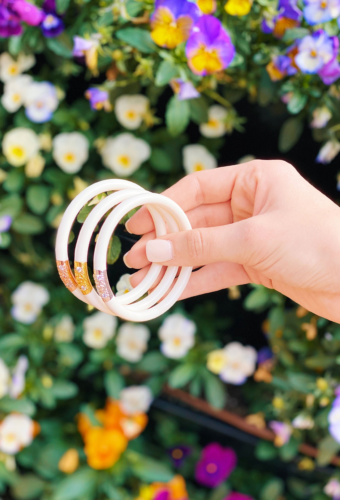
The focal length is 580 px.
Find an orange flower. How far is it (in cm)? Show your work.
Pixel: (104, 447)
Opposite edges: (88, 464), (119, 430)
Size in the image = √((119 - 88)² + (464 - 430)²) = 46 px
True size ≈ 4.4 cm
Depth = focal length · true size / size in the image = 580 · 4.4 / 46 = 55.5 cm
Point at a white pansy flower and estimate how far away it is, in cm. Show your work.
Pixel: (124, 153)
Opposite edges: (101, 158), (150, 149)
Size in the image = √((150 - 101)² + (158 - 149)²) = 50 px
True size ≈ 4.5 cm
Depth = focal length · true size / size in the image = 580 · 4.5 / 50 = 52.2 cm
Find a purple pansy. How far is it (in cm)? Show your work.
Pixel: (209, 47)
Opposite edges: (207, 74), (210, 15)
Size in the image = √((210 - 207)² + (74 - 15)²) = 59 px
True size ≈ 4.3 cm
Depth = focal length · true size / size in the image = 580 · 4.3 / 59 = 42.3 cm
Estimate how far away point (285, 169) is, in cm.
39.4
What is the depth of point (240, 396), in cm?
64.1
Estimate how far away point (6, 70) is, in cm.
51.3
